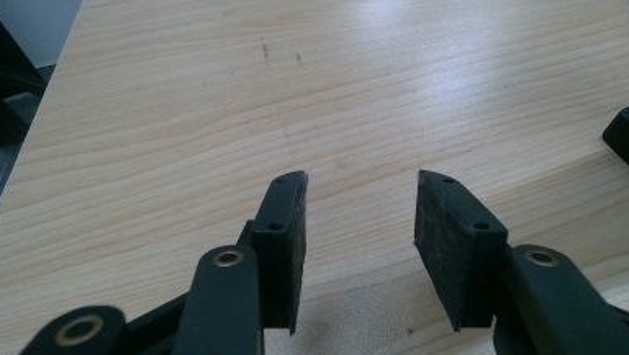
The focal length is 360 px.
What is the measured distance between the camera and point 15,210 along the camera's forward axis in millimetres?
173

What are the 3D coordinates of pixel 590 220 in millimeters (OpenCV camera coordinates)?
(110, 17, 138)

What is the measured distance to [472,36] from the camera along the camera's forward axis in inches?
9.17

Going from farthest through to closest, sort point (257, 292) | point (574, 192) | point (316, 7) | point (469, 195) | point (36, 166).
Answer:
point (316, 7) → point (36, 166) → point (574, 192) → point (469, 195) → point (257, 292)

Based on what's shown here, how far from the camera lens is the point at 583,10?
0.790ft

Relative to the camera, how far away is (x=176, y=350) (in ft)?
0.16

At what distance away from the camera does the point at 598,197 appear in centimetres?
14.4

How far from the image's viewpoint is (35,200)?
176 millimetres

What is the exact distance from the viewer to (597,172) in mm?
153

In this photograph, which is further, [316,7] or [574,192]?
[316,7]

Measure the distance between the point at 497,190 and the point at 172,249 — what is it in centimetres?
14.1

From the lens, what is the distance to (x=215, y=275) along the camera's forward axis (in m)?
0.07

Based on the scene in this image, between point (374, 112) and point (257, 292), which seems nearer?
point (257, 292)

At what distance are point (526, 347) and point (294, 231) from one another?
51mm

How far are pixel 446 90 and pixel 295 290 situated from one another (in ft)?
0.53

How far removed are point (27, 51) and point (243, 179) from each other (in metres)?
1.50

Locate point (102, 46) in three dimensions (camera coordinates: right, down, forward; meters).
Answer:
(-0.162, -0.100, 0.274)

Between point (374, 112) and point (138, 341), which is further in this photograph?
point (374, 112)

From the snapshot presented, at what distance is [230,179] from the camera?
172mm

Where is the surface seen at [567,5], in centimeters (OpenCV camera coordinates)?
(18.1, -12.3, 24.7)

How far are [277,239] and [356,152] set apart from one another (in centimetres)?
10.7

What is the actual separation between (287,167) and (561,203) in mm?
120

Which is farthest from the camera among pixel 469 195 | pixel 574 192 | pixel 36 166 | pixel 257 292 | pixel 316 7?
pixel 316 7
